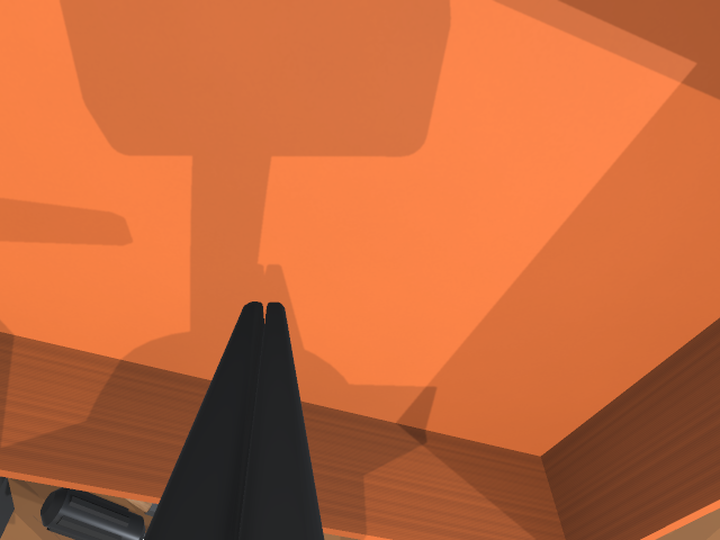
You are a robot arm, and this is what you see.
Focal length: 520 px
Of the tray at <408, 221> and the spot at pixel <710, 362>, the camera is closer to the tray at <408, 221>.
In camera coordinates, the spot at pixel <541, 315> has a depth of 5.1 in.
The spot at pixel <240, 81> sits 3.5 in from the camera.
